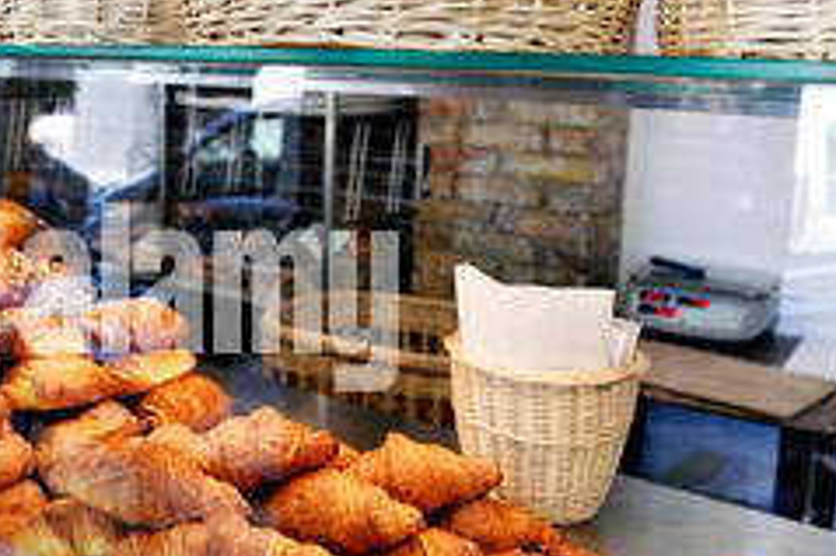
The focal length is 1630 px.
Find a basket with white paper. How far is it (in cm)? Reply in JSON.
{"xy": [543, 396], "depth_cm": 111.2}
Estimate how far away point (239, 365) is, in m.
1.321
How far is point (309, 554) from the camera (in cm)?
106.6
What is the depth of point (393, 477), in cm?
112.6
